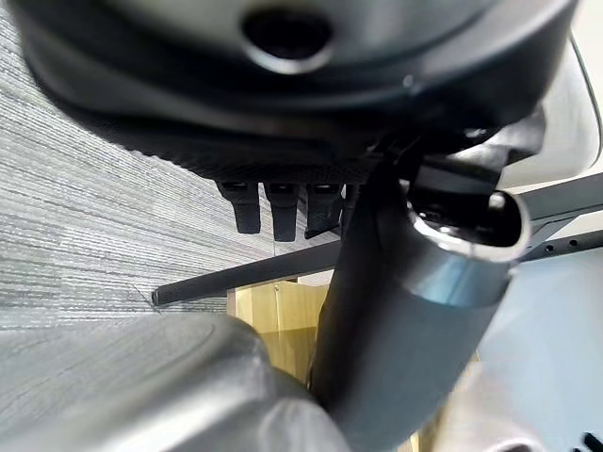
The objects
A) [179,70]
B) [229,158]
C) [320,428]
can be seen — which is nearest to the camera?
[179,70]

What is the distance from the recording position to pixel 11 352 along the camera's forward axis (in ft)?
0.52

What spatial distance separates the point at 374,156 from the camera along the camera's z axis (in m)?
0.07

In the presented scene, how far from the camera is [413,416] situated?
8.4 cm

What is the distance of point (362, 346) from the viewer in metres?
0.08

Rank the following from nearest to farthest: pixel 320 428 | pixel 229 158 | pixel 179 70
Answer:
pixel 179 70, pixel 229 158, pixel 320 428

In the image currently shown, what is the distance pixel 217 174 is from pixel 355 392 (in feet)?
0.25

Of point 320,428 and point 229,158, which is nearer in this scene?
point 229,158

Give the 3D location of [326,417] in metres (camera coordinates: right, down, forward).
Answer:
(0.005, 0.076, 0.121)

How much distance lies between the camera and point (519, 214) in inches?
2.61

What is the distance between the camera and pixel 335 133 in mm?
60

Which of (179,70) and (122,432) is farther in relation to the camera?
(122,432)

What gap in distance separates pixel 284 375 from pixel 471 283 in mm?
126

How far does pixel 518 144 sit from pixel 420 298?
3.9cm

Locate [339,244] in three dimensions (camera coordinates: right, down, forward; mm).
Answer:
(27, 7, 304)

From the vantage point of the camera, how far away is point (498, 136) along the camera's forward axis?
2.37 inches

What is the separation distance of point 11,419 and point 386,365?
19.8 centimetres

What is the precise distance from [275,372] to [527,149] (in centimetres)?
16.2

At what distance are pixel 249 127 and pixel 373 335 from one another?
0.188 ft

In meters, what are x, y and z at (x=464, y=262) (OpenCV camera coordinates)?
(0.031, 0.005, 0.059)

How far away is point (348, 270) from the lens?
76mm

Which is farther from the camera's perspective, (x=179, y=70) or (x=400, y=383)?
(x=400, y=383)

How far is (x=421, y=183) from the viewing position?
0.06 metres
